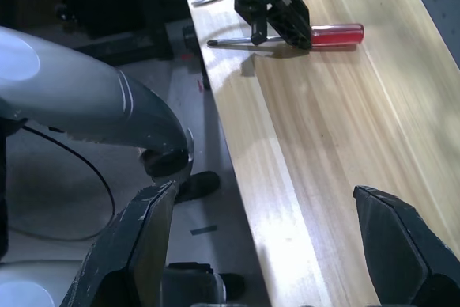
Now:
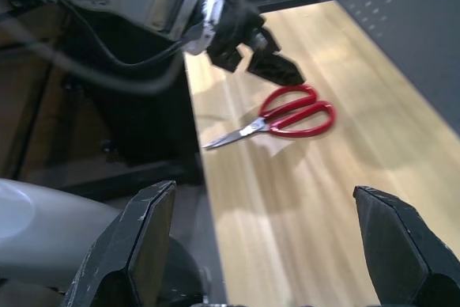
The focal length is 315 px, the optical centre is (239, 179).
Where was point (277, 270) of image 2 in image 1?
[260, 111]
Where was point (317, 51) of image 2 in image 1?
out of view
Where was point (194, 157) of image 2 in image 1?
[164, 28]
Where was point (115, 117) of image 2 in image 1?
out of view
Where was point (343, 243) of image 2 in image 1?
[313, 90]
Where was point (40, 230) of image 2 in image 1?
[48, 77]
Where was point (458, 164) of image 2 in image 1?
[416, 25]
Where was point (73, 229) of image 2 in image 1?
[76, 79]
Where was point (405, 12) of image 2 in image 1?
out of view
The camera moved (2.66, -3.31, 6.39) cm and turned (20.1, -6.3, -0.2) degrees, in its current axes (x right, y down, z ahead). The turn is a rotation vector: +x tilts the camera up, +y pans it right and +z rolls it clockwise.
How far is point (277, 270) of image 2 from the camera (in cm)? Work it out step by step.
Same point in image 1: (260, 111)
Lens distortion: small
Corrected for the turn = (260, 111) rotated by (-20.1, 6.3, 0.2) degrees = (295, 223)
Parallax in y = 223 - 270 = -47 px
Pixels from centre = 223 - 179 = 44 px
Depth = (focal length × move down - pixels from centre × move ahead) / parallax = (315 × (-3.31) - 44 × 6.39) / (-47) = (-1042.65 - 281.16) / (-47) = -1323.81 / (-47) = 28.2 cm
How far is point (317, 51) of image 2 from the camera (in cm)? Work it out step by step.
Same point in image 1: out of view, so can't triangulate
Estimated depth ≈ 48.1 cm
